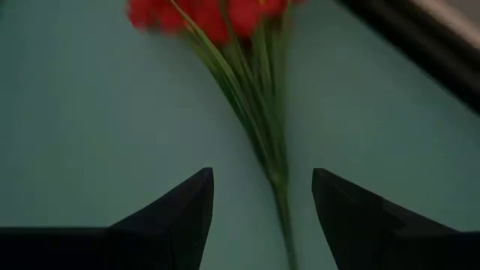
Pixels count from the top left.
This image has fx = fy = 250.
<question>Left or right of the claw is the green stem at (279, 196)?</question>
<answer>right</answer>
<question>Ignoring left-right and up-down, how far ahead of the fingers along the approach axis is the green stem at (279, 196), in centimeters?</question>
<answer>4.7</answer>
